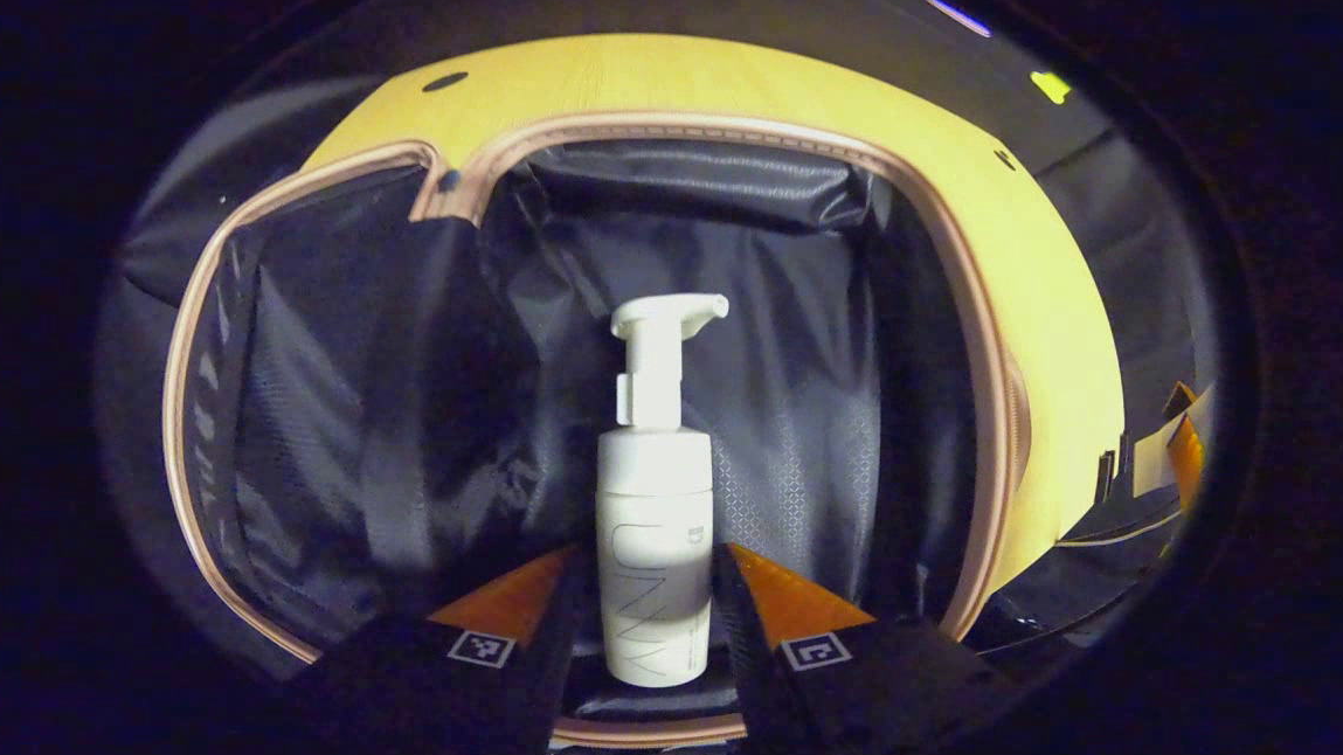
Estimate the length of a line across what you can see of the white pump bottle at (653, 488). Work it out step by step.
Real size ≈ 3.6 cm
Edge pixels: (597, 485), (711, 492)
Size in the image = √((711 − 597)² + (492 − 485)²) = 114 px
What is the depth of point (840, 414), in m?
0.164
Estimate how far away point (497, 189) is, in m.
0.136
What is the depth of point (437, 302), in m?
0.115
